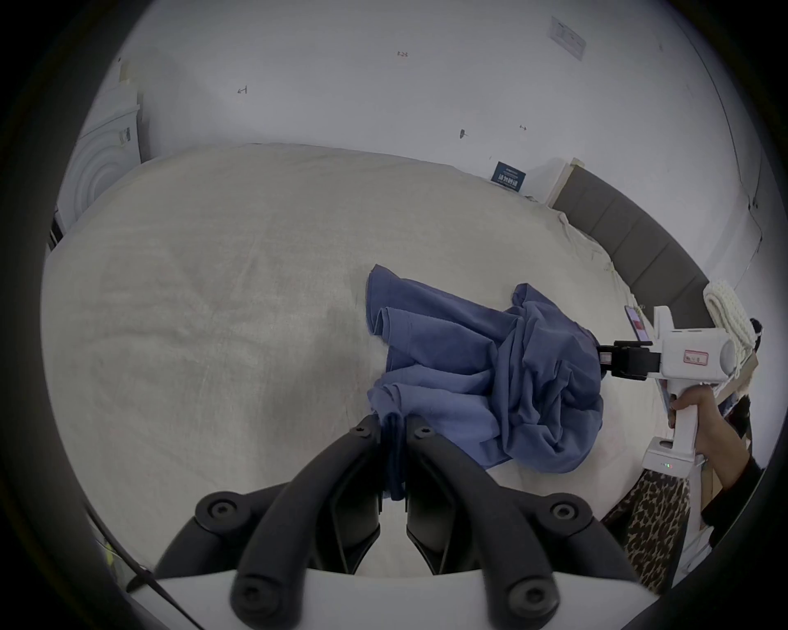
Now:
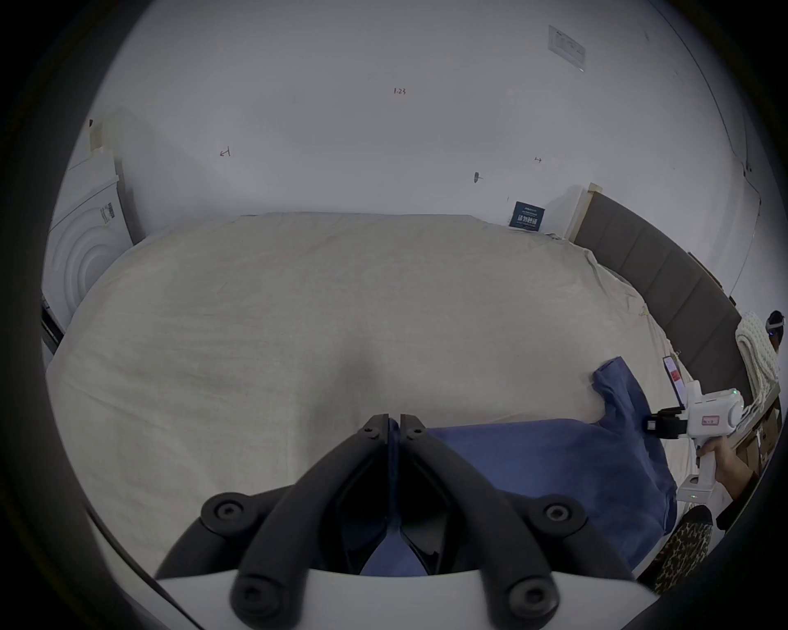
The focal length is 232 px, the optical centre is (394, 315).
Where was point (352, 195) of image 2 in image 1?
[348, 135]
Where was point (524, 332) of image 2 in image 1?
[473, 227]
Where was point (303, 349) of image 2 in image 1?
[284, 201]
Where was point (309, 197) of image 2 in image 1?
[310, 133]
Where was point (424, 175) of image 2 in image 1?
[414, 126]
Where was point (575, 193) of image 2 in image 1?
[558, 166]
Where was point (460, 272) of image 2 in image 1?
[427, 188]
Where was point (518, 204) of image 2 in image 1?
[500, 165]
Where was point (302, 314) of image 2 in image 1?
[289, 187]
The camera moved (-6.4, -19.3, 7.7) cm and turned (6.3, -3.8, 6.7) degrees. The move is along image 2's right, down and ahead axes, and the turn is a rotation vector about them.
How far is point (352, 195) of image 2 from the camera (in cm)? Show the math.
Match in image 1: (348, 135)
Lens distortion: too large to triangulate
Estimated depth ≈ 80.1 cm
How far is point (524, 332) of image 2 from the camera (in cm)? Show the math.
Match in image 1: (473, 227)
Lens distortion: too large to triangulate
Estimated depth ≈ 39.7 cm
